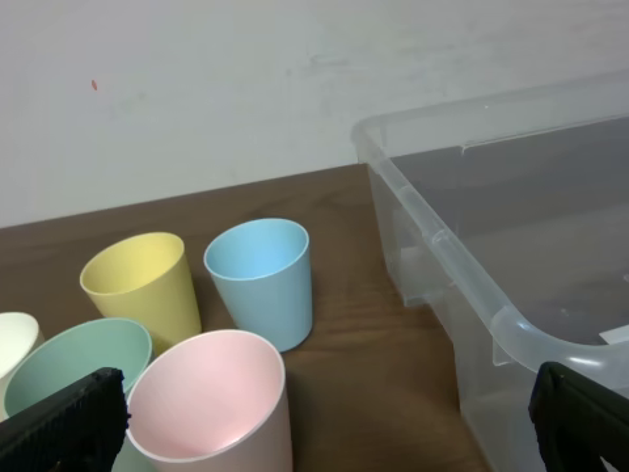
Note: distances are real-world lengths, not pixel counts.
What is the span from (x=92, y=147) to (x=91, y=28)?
0.149 meters

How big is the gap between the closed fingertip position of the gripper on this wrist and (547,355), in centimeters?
8.7

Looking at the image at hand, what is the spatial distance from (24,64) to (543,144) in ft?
1.921

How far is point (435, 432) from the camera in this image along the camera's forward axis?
0.259 m

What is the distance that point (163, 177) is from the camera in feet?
1.974

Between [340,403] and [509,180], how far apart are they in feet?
0.837

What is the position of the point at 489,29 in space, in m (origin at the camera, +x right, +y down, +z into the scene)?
(0.221, -0.261, 0.532)

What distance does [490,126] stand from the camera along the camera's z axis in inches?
14.34

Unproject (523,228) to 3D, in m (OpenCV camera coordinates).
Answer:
(0.208, -0.007, 0.420)

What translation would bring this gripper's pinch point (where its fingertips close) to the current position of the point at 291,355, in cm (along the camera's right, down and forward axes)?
(-1.8, 5.9, 23.5)

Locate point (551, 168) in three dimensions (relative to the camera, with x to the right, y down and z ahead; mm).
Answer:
(221, -63, 393)

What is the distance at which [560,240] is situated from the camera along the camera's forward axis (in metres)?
0.395

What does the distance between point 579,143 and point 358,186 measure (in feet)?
0.839

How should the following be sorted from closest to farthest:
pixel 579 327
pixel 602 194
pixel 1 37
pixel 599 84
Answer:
pixel 579 327
pixel 599 84
pixel 602 194
pixel 1 37

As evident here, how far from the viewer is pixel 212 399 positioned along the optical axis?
245 mm

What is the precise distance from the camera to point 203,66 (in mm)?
529

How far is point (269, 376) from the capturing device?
22.5 cm

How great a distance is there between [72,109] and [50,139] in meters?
0.055

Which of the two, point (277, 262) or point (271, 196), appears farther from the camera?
point (271, 196)

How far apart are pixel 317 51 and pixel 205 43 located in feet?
0.451

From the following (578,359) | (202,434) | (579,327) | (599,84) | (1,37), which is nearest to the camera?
(578,359)

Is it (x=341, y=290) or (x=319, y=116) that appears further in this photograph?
(x=319, y=116)

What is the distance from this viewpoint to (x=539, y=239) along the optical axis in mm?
402

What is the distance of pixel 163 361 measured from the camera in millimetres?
227

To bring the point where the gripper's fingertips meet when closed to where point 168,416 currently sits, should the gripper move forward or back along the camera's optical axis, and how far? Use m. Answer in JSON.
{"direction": "forward", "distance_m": 0.130}

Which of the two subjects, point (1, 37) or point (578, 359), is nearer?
point (578, 359)

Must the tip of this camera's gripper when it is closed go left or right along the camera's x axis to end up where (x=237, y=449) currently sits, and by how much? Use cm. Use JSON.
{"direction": "left", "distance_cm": 3.3}
